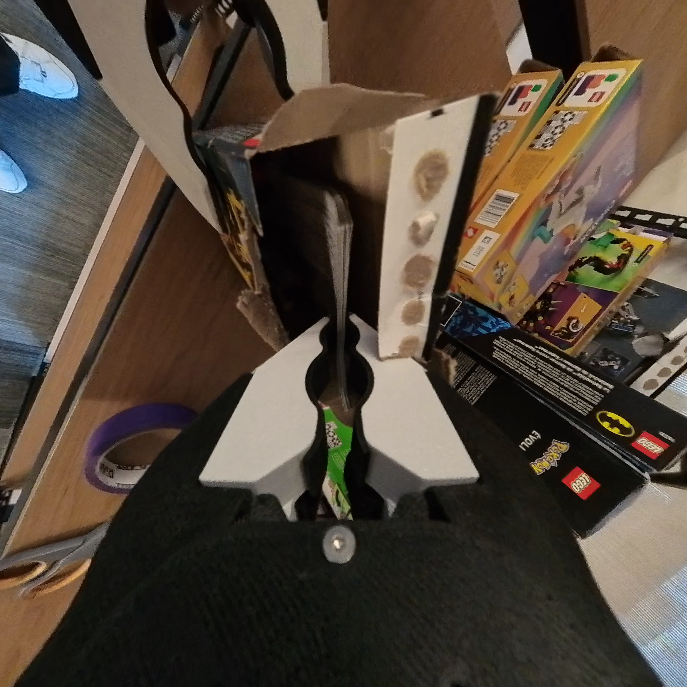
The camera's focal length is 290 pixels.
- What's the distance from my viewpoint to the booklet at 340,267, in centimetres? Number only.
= 9.8
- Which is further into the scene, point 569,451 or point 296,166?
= point 569,451
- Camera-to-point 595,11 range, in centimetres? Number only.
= 27.8
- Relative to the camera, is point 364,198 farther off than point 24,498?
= no
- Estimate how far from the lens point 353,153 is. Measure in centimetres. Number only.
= 7.8
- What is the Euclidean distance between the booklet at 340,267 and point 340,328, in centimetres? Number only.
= 2.9
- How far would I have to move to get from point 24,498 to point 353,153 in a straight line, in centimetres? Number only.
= 40.5
